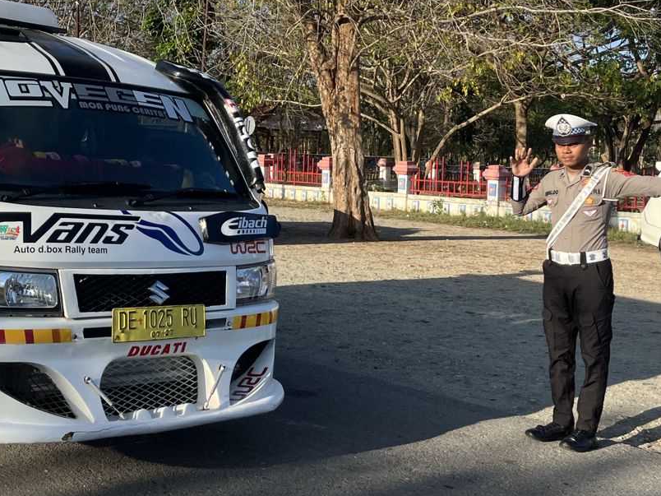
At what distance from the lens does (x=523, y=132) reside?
28611 mm

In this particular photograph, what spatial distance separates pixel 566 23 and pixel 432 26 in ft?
10.2

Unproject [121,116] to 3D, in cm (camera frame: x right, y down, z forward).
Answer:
(-117, -74, 538)

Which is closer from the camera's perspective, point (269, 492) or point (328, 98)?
point (269, 492)

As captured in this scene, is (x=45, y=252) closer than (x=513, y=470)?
Yes

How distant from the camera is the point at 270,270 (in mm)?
5426

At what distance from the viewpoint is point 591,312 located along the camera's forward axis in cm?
582

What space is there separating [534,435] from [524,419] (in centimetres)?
50

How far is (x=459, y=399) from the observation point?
276 inches

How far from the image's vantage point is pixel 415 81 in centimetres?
2774

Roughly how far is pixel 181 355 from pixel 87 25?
14683 millimetres

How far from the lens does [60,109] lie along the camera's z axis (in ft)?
16.8

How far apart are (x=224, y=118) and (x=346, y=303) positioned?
505cm

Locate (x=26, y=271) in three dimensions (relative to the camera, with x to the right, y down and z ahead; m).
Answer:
(-1.39, 0.11, 4.40)

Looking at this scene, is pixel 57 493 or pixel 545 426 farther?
pixel 545 426

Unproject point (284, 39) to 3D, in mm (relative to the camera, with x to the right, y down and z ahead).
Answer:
(-826, -3722, 17283)

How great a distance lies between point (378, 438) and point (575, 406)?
1.66m

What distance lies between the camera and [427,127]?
40.3 meters

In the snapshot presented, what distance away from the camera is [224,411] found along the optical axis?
4991mm

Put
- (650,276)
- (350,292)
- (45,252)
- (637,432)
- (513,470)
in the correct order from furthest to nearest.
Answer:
(650,276) → (350,292) → (637,432) → (513,470) → (45,252)

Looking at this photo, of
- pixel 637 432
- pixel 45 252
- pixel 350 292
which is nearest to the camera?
pixel 45 252

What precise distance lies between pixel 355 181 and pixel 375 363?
9.05 metres

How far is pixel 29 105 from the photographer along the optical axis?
502cm
